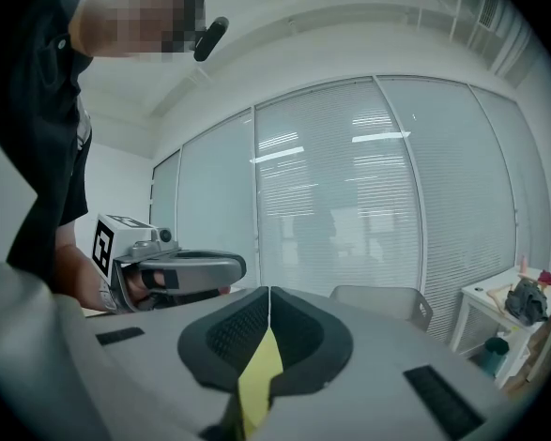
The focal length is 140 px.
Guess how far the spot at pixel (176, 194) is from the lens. It's about 148.1 centimetres away.
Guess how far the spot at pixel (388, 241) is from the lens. It's about 73.6 centimetres away.
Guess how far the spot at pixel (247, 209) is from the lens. It's about 110.7 centimetres away.
